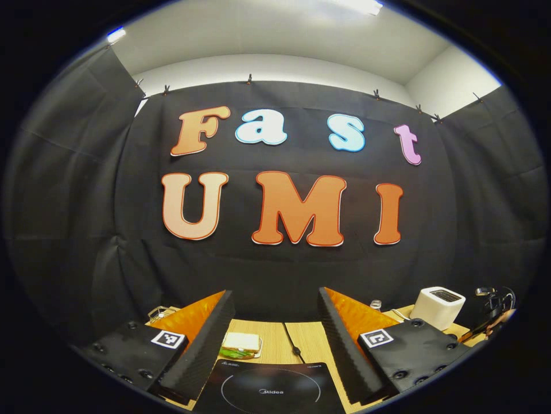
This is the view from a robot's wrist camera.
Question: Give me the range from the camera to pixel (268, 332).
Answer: 515 mm

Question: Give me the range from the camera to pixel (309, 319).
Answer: 642 mm

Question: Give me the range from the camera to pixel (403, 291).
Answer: 629 mm

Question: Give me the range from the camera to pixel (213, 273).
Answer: 666 mm

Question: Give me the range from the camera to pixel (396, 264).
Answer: 646 mm

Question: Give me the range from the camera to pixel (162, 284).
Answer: 674 mm

